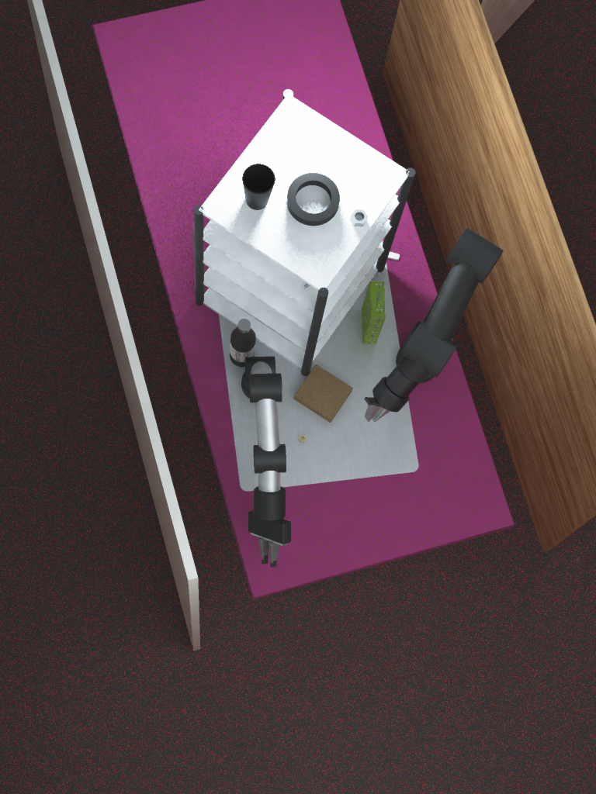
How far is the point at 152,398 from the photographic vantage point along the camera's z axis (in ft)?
13.622

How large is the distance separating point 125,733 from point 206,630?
1.167 feet

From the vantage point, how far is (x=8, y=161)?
170.60 inches

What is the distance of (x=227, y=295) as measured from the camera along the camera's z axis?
3.390m

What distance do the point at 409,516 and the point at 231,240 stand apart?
807 millimetres

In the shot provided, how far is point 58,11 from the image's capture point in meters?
4.487

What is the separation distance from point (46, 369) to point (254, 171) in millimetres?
1427

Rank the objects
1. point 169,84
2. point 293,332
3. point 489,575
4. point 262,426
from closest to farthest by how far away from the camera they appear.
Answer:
point 262,426 < point 293,332 < point 169,84 < point 489,575

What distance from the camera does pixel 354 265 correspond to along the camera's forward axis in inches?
123.72

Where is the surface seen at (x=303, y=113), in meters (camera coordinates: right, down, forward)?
(0.011, -0.614, 3.077)

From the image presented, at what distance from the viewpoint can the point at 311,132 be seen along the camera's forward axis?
3.065 meters

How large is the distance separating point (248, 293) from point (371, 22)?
1.533 metres

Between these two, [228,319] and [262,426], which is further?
[228,319]

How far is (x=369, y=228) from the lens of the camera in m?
3.012

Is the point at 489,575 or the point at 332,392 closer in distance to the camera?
the point at 332,392

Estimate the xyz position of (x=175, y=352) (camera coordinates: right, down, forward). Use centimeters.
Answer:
(-36.1, -13.2, 419.6)

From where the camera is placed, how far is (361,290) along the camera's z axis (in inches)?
140.22
